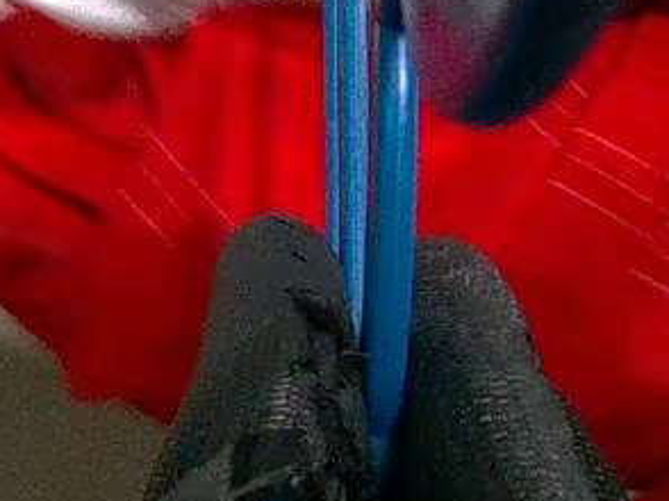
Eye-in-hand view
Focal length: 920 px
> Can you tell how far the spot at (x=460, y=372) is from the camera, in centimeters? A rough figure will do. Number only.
7
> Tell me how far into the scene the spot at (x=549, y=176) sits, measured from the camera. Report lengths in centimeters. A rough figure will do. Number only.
23
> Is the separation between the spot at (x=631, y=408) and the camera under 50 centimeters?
yes
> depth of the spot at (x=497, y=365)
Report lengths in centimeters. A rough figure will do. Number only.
7
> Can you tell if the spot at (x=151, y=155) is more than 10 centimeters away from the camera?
yes
